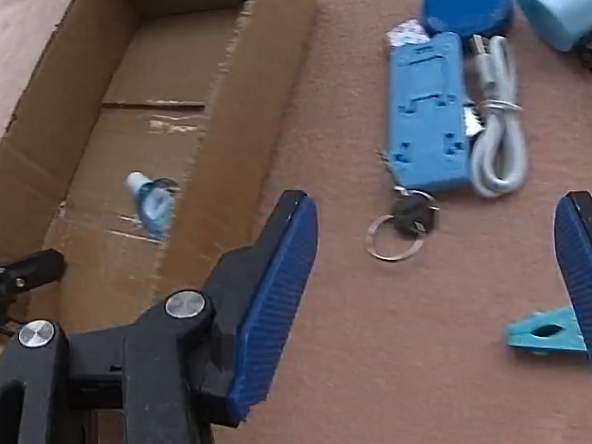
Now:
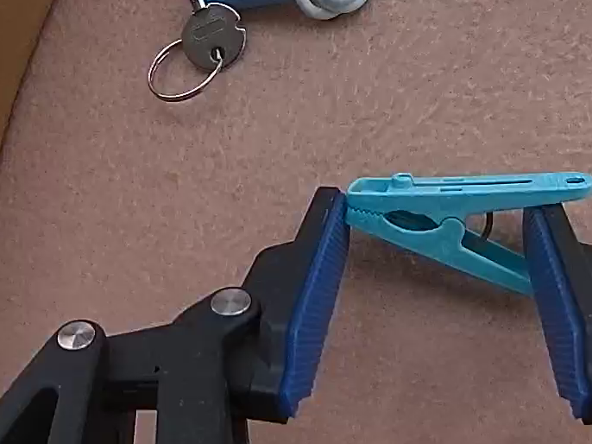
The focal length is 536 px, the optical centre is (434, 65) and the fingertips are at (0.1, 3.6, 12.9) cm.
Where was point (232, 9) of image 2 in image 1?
[427, 195]
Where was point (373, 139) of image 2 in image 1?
[538, 277]
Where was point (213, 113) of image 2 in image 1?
[420, 267]
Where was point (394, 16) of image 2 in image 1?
[542, 192]
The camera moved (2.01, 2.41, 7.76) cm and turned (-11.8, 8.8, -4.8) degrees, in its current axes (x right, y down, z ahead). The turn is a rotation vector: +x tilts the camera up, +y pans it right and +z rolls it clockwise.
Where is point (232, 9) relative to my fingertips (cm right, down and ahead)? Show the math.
Same point in image 1: (427, 195)
Lens distortion: too large to triangulate
Depth ≈ 15.4 cm
Right of the camera ≈ -6.1 cm
Down from the camera ≈ -1.7 cm
From the fingertips = (right, down, depth) - fingertips = (-6.1, -1.7, 15.4) - (0.1, 3.6, 12.9) = (-6.2, -5.3, 2.5) cm
Between the fingers? no
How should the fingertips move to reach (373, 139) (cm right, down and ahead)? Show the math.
Same point in image 1: (538, 277)
Lens distortion: too large to triangulate
Depth ≈ 14.1 cm
Right of the camera = (x - centre x) * depth / focal length = (373 - 434) * 14.1 / 536 = -1.6 cm
Down from the camera = (y - centre y) * depth / focal length = (139 - 65) * 14.1 / 536 = 1.9 cm
From the fingertips = (right, down, depth) - fingertips = (-1.6, 1.9, 14.1) - (0.1, 3.6, 12.9) = (-1.7, -1.7, 1.2) cm
Between the fingers? no
